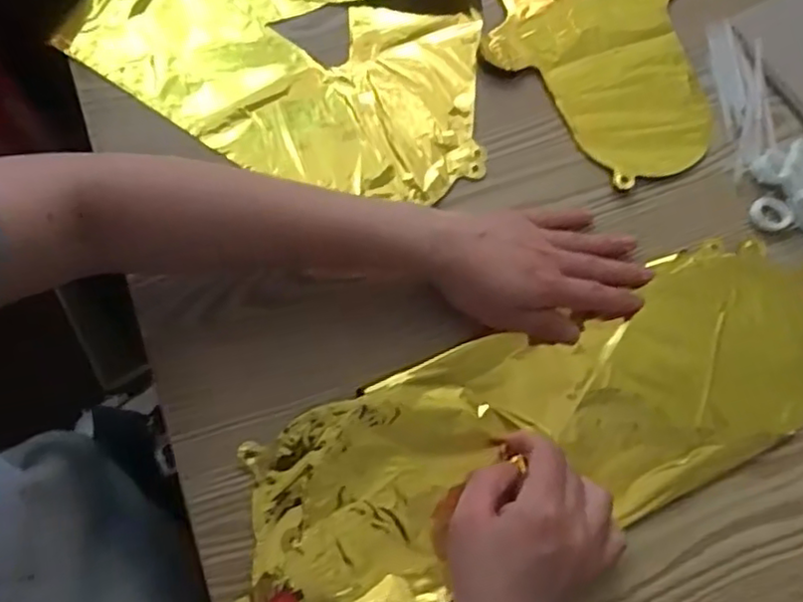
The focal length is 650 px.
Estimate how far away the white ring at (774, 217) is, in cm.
45.9
